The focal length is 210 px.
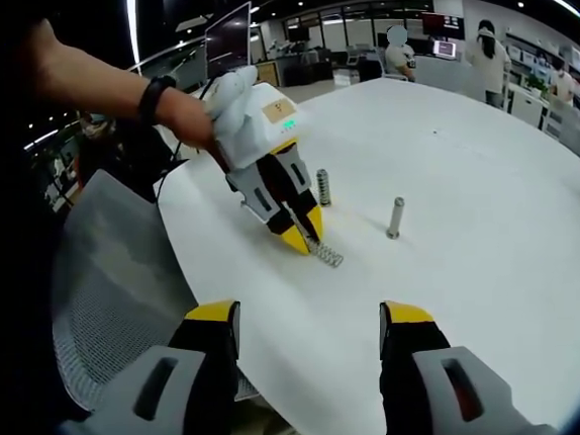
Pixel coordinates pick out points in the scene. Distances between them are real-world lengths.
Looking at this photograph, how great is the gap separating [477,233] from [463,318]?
0.129 m

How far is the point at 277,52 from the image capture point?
4.191 metres

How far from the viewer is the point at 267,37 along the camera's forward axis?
4073mm

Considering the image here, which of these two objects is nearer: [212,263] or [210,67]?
[212,263]

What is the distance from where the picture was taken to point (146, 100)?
179 mm

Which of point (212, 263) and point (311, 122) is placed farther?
point (311, 122)

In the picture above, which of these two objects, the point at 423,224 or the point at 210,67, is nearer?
the point at 423,224

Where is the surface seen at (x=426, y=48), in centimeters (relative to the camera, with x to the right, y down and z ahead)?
(203.5, -259.2, 197.3)

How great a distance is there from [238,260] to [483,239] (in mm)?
336

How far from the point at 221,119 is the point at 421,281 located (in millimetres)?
245

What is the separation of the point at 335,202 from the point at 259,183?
0.460 ft

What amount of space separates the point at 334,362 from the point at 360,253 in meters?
0.129

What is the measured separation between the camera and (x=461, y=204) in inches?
9.81

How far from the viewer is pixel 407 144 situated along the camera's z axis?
38.8 cm

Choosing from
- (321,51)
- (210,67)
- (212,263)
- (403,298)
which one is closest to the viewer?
(403,298)

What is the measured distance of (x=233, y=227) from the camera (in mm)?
321

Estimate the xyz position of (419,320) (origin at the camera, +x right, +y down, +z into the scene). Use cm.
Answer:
(5.6, 4.6, 7.4)

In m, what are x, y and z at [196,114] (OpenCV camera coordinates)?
(-0.099, -0.105, 0.189)

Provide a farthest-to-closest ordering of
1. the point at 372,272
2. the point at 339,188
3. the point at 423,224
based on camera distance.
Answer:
the point at 339,188, the point at 423,224, the point at 372,272

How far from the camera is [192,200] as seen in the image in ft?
1.322

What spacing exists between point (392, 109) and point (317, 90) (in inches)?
150.03

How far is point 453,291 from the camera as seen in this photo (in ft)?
0.571

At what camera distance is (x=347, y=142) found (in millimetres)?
435
